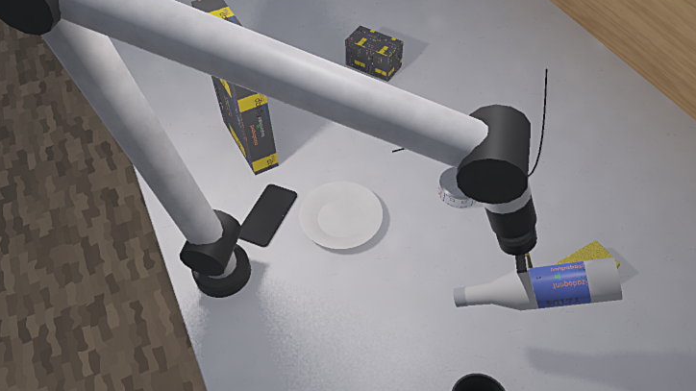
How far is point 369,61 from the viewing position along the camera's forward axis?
1328 millimetres

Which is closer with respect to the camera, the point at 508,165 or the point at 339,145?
the point at 508,165

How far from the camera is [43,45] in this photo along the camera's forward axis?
8.247 feet

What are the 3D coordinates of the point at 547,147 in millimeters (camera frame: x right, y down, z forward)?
(430, -103, 1204)

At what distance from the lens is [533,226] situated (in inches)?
27.50

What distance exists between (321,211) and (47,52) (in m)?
1.992

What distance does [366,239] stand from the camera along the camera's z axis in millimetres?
1044

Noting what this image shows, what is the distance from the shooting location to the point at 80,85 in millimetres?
655

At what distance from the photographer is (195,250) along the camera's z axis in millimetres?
889

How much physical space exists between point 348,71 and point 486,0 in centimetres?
108.6

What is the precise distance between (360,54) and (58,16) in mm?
836

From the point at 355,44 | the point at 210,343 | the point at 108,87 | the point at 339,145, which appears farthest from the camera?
the point at 355,44

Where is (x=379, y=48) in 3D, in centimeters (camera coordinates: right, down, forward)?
(7.3, -34.0, 129.9)

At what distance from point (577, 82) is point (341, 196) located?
25.74 inches

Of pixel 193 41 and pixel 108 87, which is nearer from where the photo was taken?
pixel 193 41

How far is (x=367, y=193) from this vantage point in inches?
43.85

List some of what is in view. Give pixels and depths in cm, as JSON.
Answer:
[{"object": "bottle", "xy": [549, 286], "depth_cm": 78.5}, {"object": "plate", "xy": [340, 214], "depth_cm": 109.9}, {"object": "box", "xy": [374, 53], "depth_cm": 130.0}]

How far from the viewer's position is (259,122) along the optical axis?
1.066 meters
